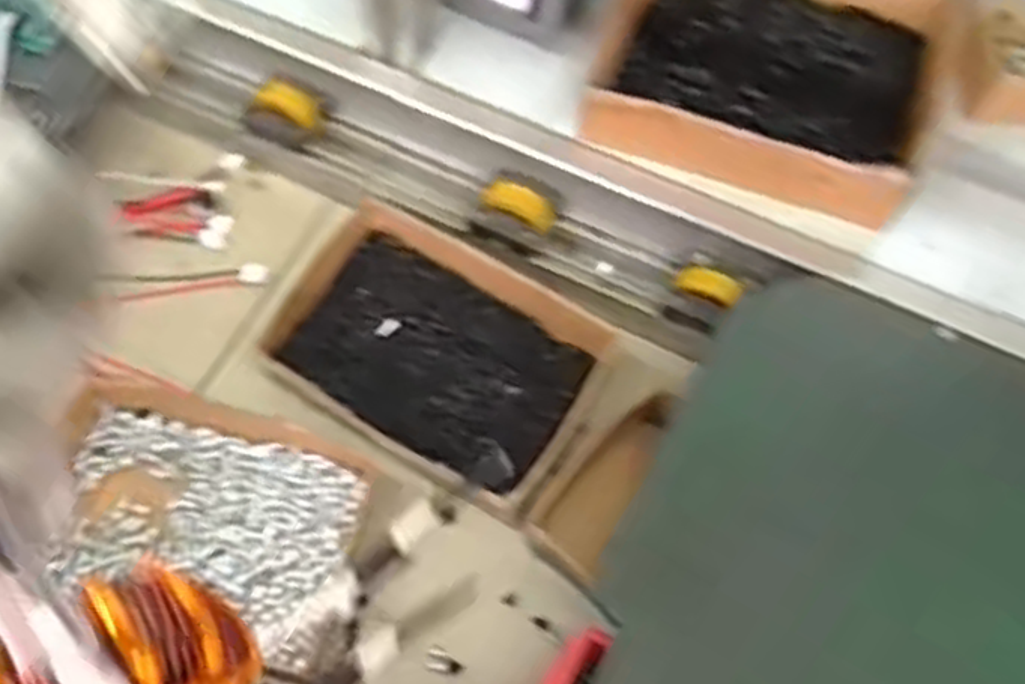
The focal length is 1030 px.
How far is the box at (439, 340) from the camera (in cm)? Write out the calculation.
Edge pixels: (302, 273), (569, 438)
Physical span ≈ 21.2 cm
Span in the image = √((569 - 302)² + (438 - 273)²) = 314 px
Distance = focal length · physical span / span in the image = 1030 · 21.2 / 314 = 69.5 cm
